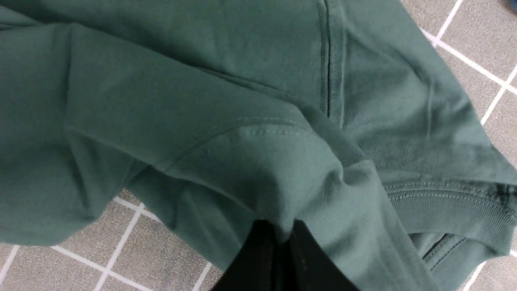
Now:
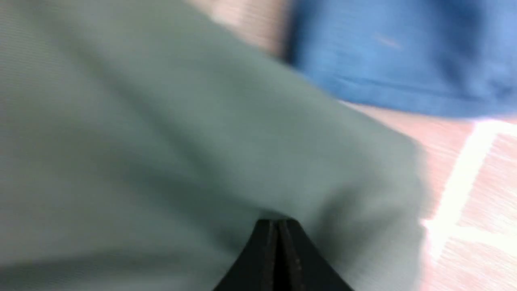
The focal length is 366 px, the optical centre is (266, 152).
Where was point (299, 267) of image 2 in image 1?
on the gripper
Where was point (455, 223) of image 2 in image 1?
out of view
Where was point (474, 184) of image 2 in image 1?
out of view
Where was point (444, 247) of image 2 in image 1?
out of view
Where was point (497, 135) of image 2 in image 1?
out of view
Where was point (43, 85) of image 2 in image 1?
out of view
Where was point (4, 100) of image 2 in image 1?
out of view
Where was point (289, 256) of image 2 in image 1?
on the gripper
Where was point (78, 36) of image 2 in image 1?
out of view
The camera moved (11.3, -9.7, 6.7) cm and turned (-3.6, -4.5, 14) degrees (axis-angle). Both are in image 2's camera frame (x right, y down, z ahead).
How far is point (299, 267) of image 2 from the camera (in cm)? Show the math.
Match in image 1: it moves with the camera, so can't triangulate
Estimated depth ≈ 8.5 cm
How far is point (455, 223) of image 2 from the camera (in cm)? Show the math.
Match in image 1: out of view, so can't triangulate
Estimated depth ≈ 14.4 cm
